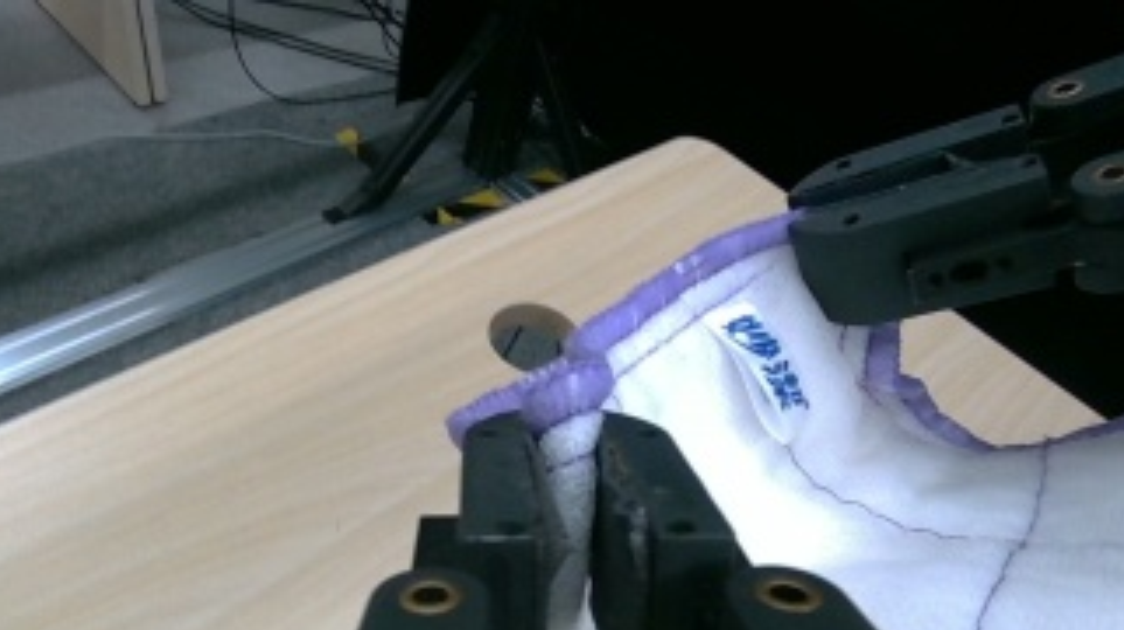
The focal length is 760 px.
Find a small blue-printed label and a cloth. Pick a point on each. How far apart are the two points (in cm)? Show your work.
Small blue-printed label: at (761, 358), depth ≈ 13.1 cm
Cloth: at (1034, 561), depth ≈ 11.1 cm
Offset across the image ≈ 4.6 cm
Depth offset = 13.1 − 11.1 = 2.0 cm
Total distance = √(offset across the image² + depth offset²) = √(4.6² + 2.0²) = 5.0 cm
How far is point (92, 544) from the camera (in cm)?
27.5
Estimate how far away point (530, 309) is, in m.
0.399
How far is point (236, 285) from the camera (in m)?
1.180
